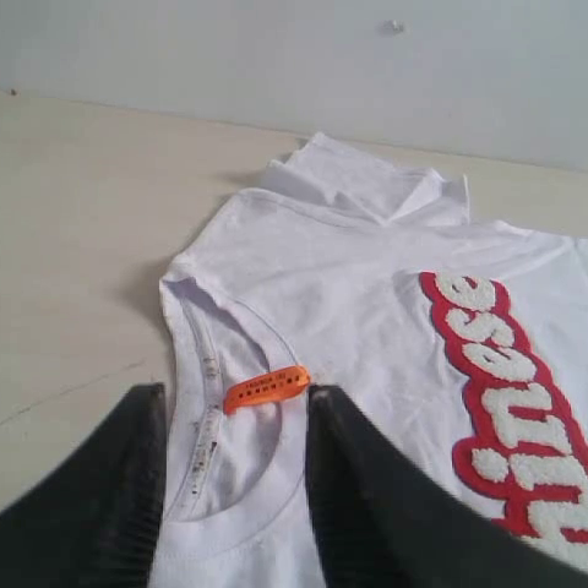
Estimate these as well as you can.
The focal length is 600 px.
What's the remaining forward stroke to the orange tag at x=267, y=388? Around 0.190 m.
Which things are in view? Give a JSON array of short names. ["shirt", "orange tag", "tabletop", "wall", "gripper fingers"]
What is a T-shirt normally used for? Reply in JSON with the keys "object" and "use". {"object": "T-shirt", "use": "worn to cover the upper body"}
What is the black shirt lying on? The shirt is white; it's on a pale tabletop.
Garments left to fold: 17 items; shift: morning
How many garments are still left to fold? 17 items
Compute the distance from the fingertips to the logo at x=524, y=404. Around 0.310 m.
